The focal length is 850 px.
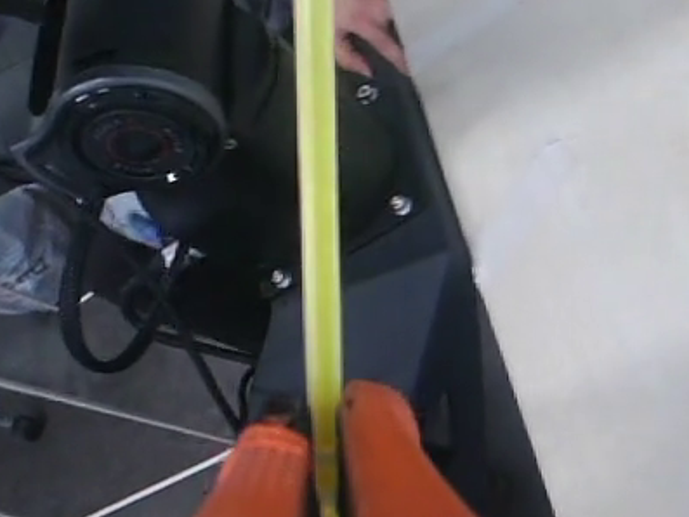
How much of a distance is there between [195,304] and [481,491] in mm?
164

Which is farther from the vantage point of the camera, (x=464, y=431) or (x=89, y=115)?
(x=464, y=431)

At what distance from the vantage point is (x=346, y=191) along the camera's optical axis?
1.193ft

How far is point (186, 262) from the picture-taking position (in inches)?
16.36

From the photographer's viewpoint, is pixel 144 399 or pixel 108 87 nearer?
pixel 108 87

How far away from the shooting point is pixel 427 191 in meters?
0.37

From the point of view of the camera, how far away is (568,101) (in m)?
0.36

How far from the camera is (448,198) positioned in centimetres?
37.3

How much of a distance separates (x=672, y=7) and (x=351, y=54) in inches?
6.22

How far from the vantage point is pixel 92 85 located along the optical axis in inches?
10.78

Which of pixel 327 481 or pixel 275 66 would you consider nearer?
pixel 327 481

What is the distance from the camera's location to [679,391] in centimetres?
28.9

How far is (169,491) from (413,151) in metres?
1.31

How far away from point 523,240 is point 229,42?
0.462 feet

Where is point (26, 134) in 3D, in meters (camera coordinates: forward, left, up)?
(0.314, 0.118, 0.046)

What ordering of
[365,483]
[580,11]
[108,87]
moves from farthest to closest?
[580,11], [108,87], [365,483]

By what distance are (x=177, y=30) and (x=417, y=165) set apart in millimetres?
131

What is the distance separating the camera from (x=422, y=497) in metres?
0.09

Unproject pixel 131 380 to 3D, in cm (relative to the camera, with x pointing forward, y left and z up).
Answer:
(174.6, 43.6, -25.0)

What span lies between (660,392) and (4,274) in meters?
1.85

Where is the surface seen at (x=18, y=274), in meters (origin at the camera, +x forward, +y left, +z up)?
(1.932, 0.742, -0.037)

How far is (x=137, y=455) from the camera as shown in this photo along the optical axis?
1.64 m

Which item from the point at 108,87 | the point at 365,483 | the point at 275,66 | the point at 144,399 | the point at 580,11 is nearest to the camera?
the point at 365,483
